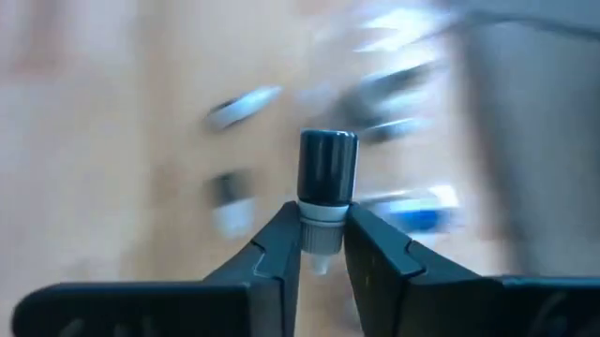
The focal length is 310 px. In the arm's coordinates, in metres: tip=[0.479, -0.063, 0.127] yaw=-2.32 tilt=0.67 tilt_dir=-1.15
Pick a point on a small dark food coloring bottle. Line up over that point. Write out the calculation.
Small dark food coloring bottle: at (327, 173)
Spot straight below the gripper: (260, 233)
Gap right in the image ≈ -0.008 m (measured parallel to the ground, though from here the point appears right of the landing spot)
Gap up in the image ≈ 0.012 m
Image right, in the arm's axes = (cos(yaw), sin(yaw)) = (cos(-2.32), sin(-2.32)) = (-0.681, -0.732)
Image up, in the arm's axes = (-sin(yaw), cos(yaw)) = (0.732, -0.681)
Move = gap right × image right + gap up × image up = -0.008 × (-0.681, -0.732) + 0.012 × (0.732, -0.681) = (0.014, -0.002) m
Target = tip + move = (0.479, -0.063) + (0.014, -0.002) = (0.493, -0.065) m
Distance to move = √(0.014² + (-0.002)²) = 0.014 m
Lined up before moving (within 0.02 m)? 0.014 < 0.02, so yes
